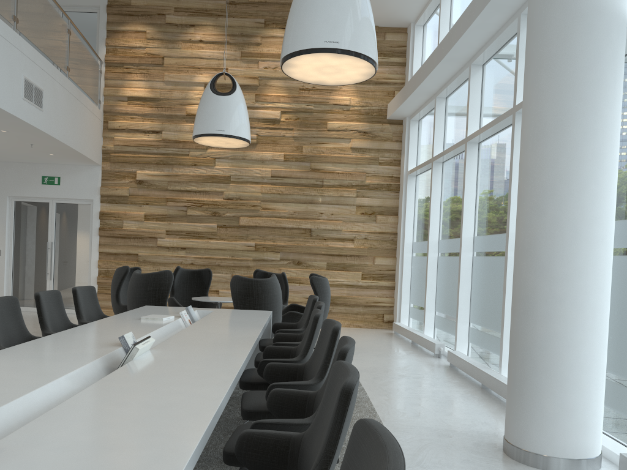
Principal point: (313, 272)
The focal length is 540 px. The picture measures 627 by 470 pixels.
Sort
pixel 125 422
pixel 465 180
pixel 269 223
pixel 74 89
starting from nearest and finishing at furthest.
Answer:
pixel 125 422 → pixel 465 180 → pixel 74 89 → pixel 269 223

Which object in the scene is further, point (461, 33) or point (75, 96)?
point (75, 96)

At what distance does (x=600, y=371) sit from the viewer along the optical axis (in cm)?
375

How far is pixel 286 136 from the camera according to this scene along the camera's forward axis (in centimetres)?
1110

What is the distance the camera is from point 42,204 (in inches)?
447

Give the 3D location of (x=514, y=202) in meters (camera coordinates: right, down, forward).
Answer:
(2.26, -0.78, 6.10)

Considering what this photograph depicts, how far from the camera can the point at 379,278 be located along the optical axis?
36.6ft

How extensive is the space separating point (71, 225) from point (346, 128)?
6044 mm

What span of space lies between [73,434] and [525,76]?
3769mm

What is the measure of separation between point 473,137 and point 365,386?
376 cm

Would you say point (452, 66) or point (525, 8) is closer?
point (525, 8)

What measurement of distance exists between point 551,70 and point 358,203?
7397 millimetres

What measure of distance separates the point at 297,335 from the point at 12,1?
587 centimetres

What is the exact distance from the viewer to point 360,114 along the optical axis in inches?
436

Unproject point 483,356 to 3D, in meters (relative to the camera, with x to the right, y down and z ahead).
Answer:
(2.24, 1.10, 7.15)

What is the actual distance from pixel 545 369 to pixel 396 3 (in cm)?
841

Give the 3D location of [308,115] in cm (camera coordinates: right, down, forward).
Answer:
(-9, -320, 1109)

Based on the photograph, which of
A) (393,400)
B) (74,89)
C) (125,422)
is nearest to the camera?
(125,422)

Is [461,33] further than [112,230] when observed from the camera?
No

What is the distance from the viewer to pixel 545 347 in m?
3.75

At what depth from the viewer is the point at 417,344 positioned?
9.31 m

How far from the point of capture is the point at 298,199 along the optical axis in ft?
36.5

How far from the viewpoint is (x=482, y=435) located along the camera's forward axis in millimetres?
4456
